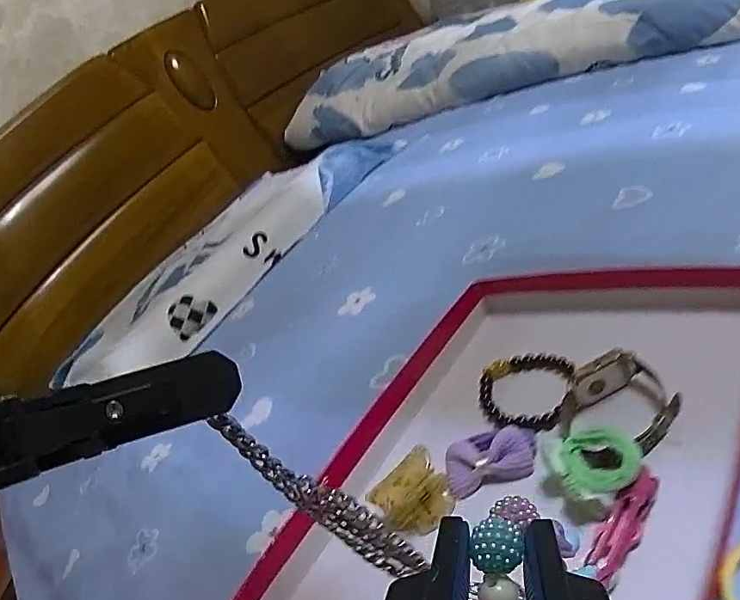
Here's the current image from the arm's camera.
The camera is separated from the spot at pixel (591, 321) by 31.2 centimeters.
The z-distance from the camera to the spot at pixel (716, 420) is 20.2 centimeters.
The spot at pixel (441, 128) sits 93.1 centimeters from the camera.
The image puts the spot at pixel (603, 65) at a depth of 80.0 centimeters.
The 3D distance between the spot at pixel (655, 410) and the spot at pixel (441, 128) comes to 79.3 centimeters.
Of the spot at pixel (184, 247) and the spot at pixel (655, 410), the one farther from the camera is the spot at pixel (184, 247).
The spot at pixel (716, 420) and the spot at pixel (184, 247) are 105.7 centimeters apart.
